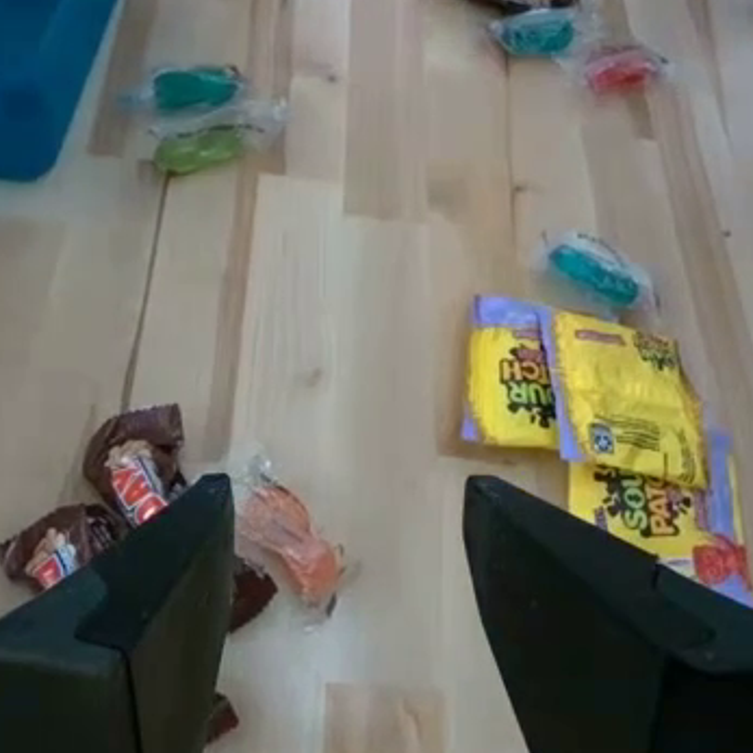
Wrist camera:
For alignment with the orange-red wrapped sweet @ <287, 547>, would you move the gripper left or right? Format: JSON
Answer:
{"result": "left"}
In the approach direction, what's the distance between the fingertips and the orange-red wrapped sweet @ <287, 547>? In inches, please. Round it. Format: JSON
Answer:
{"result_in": 5}
